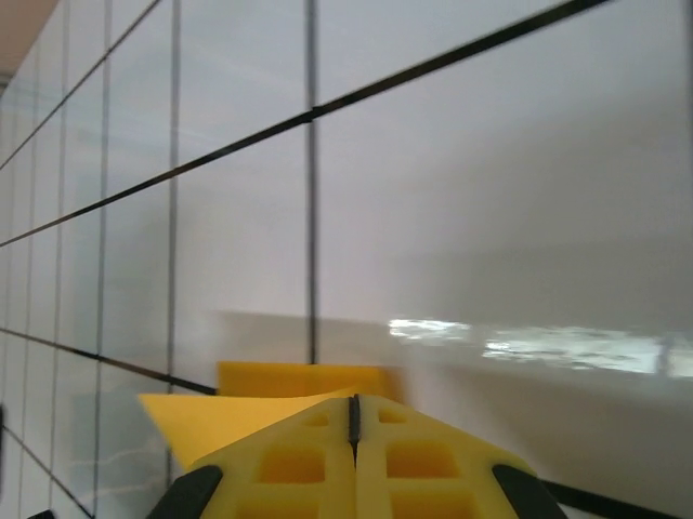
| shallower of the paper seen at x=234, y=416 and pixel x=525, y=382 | Pixel x=525, y=382. |
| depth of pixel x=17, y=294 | 44 cm. |
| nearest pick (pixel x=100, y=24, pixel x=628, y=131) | Pixel x=628, y=131. |
